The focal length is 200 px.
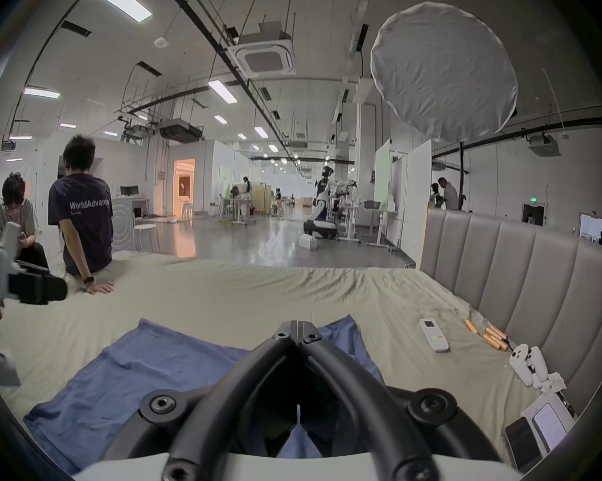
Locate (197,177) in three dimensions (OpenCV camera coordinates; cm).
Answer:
(-386.8, -236.2, 647.9)

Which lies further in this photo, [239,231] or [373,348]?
[239,231]

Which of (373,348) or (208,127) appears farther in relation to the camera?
(208,127)

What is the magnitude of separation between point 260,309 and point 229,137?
8140mm

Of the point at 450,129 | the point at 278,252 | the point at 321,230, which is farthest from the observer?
the point at 321,230

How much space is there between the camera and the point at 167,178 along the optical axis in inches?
250.94

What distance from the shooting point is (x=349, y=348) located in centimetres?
40.3

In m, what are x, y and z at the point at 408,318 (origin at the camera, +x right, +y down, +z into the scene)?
(0.341, 0.248, 0.536)

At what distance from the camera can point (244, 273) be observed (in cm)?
85.5

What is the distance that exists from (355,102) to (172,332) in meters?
5.68

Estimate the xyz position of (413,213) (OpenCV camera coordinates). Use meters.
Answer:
(1.755, -0.424, 2.727)

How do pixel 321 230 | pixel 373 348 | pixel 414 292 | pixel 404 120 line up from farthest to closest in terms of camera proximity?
pixel 321 230, pixel 404 120, pixel 414 292, pixel 373 348

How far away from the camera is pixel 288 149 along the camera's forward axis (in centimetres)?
699.9

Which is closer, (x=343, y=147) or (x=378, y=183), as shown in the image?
(x=378, y=183)

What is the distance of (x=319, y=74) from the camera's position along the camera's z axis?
457.9cm

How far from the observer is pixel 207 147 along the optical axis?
6.26 meters

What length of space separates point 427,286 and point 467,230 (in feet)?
0.99

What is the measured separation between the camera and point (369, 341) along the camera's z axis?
0.44 meters

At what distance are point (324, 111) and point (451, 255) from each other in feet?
24.42

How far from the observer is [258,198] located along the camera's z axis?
22.342ft

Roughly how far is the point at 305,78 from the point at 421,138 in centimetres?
436.9

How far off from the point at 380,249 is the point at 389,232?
72.3 centimetres

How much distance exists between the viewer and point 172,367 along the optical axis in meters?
0.30
